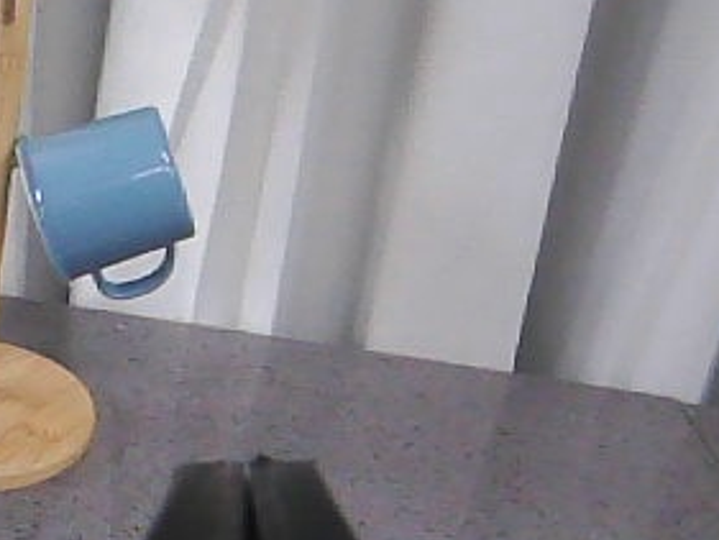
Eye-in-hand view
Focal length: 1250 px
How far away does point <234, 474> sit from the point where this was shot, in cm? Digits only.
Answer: 11.0
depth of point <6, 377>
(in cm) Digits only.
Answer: 63.1
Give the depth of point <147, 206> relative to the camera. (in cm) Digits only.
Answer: 55.5
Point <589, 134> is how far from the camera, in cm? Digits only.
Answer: 75.4
